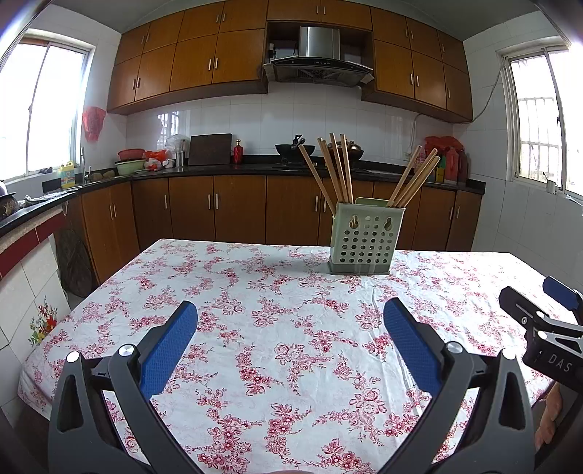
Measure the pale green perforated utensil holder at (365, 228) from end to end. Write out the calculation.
True size ≈ 15.3 cm
Edges: (362, 274), (370, 198)
Apparent size = √((370 − 362)² + (274 − 198)²) = 76 px
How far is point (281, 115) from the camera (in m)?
1.818
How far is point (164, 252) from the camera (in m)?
0.470
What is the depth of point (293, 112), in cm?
180.7
